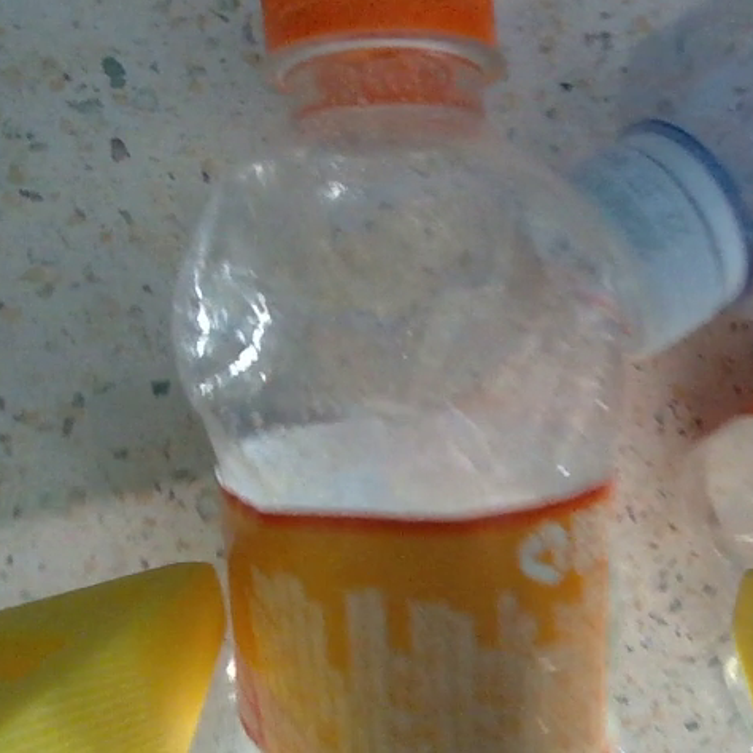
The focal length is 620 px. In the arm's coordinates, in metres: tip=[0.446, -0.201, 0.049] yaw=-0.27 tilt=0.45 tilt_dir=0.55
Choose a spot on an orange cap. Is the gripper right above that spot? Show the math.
Orange cap: pixel (297, 15)
Where the gripper would land: (476, 598)
Gap right in the image ≈ -0.023 m
Gap up in the image ≈ 0.079 m
Image right, in the arm's axes = (cos(yaw), sin(yaw)) = (cos(-0.27), sin(-0.27)) = (0.964, -0.267)
Image up, in the arm's axes = (-sin(yaw), cos(yaw)) = (0.267, 0.964)
Move = gap right × image right + gap up × image up = -0.023 × (0.964, -0.267) + 0.079 × (0.267, 0.964) = (-0.001, 0.082) m
New position = tip + move = (0.446, -0.201) + (-0.001, 0.082) = (0.445, -0.119) m
Distance to move = √((-0.001)² + 0.082²) = 0.082 m
Lined up (within 0.02 m)? 0.082 ≥ 0.02, so no
